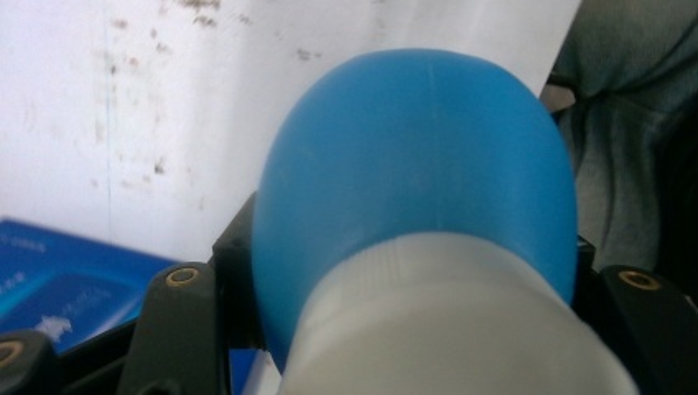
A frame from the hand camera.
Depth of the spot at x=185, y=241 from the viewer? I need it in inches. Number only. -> 11.8
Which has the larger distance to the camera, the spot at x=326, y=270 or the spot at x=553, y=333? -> spot at x=326, y=270
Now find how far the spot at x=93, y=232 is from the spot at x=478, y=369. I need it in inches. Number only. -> 13.7
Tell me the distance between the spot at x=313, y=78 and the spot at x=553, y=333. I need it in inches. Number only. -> 8.9
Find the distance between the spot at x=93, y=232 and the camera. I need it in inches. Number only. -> 12.0
